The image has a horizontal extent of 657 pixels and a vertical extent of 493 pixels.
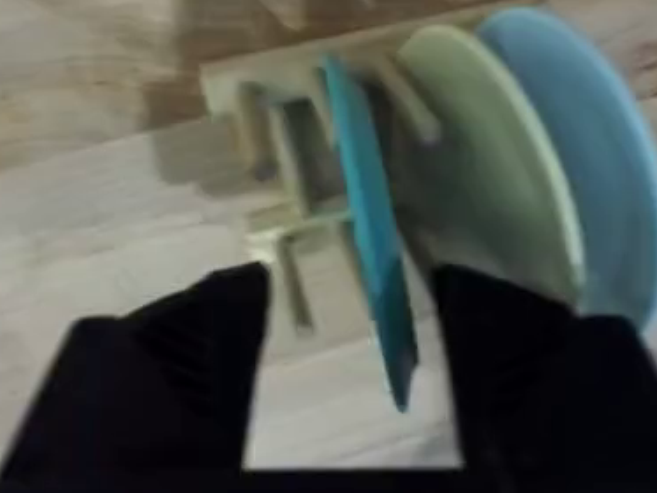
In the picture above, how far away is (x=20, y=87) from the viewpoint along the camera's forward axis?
0.227 m

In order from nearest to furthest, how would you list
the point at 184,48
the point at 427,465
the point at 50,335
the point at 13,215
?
the point at 184,48, the point at 13,215, the point at 50,335, the point at 427,465

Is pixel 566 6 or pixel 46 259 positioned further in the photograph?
pixel 46 259

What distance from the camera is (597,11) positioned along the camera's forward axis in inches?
9.79

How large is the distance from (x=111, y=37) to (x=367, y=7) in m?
0.090

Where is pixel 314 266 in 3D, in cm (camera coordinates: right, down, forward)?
(-0.6, 0.9, 29.4)

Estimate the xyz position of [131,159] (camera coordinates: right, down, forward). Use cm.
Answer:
(-7.6, -3.4, 24.9)

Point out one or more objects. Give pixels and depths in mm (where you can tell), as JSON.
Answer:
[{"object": "light blue plate", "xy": [587, 148], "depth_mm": 167}, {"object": "pale yellow-green plate", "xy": [490, 164]}, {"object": "teal-blue plate", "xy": [367, 215]}, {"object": "dish rack", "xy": [279, 155]}]

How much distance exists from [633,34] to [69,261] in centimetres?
24.9

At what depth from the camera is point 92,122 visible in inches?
9.39

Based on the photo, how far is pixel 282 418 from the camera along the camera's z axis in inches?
13.68

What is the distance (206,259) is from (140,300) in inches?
1.40

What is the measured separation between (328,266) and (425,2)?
122mm

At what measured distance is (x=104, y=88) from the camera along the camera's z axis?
0.762ft

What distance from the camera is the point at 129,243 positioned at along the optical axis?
270 millimetres

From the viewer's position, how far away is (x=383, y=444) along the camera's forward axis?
1.235 feet

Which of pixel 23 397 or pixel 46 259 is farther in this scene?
pixel 23 397

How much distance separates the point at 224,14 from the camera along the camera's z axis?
225 millimetres
